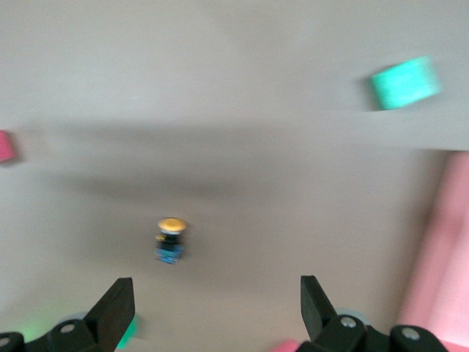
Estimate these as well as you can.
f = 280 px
How much distance separates the camera from the button in cm? Format: JSON Answer: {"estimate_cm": 51.6}
How long is the button in cm? Format: JSON Answer: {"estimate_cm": 8.6}
